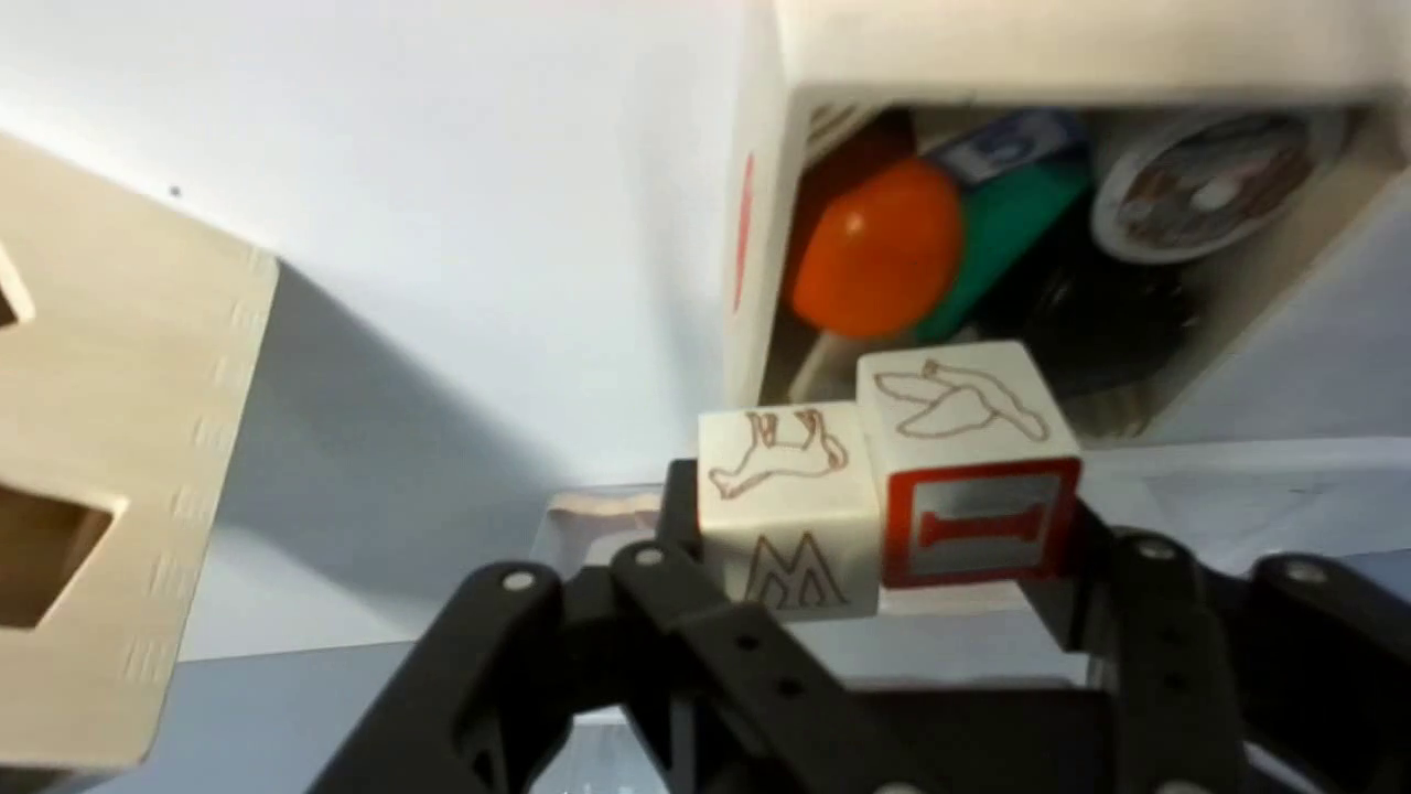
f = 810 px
distance camera to the animal cube at (977, 464)	13 cm.
the animal cube at (977, 464) width	3 cm.
